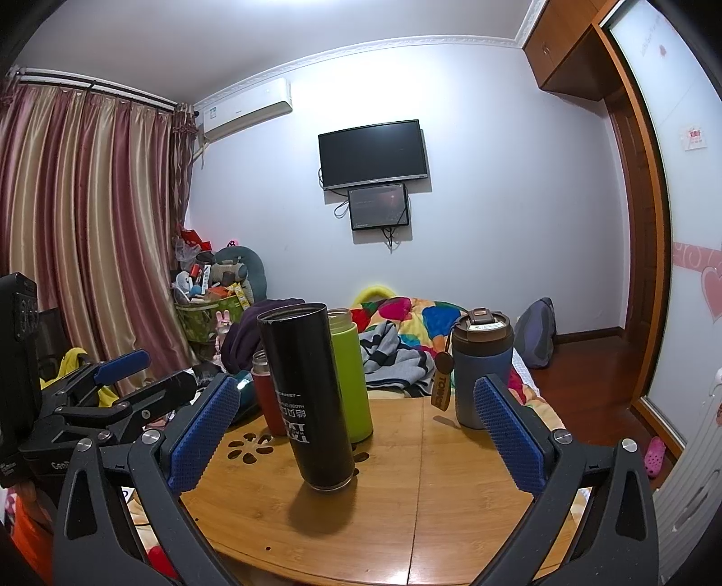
distance camera the spot at pixel (181,451)
approximately 0.06 meters
Tell which is farther away: the spot at pixel (397,325) or the spot at pixel (558,348).
the spot at pixel (558,348)
What distance separates the spot at pixel (504,285) from the camera?
approximately 1.79 meters
Please give distance of the spot at pixel (397,325) from the spot at pixel (181,451).
approximately 0.95 meters
How far is the spot at pixel (503,146) from where the picture was taken?
approximately 1.56 meters
How far is the spot at pixel (504,285) away from the spot at pixel (503,146)?
approximately 1.01 meters
